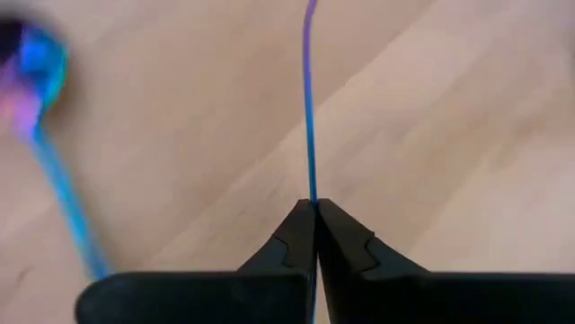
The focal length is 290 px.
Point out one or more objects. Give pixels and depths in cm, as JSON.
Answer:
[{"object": "thin utensil handle", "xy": [309, 107], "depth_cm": 15.2}]

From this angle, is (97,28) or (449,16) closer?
(97,28)

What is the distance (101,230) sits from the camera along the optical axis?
0.12 metres

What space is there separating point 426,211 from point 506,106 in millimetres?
91

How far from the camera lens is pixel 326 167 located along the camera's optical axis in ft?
0.49

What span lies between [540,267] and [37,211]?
25.8cm

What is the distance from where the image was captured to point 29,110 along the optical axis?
117mm

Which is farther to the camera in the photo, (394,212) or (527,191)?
(527,191)

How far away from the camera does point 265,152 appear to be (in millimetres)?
143

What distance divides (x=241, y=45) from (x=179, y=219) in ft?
0.30

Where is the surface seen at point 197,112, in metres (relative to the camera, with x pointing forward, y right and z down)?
(0.139, -0.045, -0.025)

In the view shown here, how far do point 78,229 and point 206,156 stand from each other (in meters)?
0.06

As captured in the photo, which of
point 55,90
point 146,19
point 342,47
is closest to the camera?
point 55,90

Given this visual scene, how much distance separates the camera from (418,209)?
0.16 meters

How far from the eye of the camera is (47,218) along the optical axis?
11.9 centimetres

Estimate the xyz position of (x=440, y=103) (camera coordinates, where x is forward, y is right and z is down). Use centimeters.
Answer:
(17.1, 8.9, -3.6)

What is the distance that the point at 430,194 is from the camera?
160 mm

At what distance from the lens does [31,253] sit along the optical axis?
0.380 feet
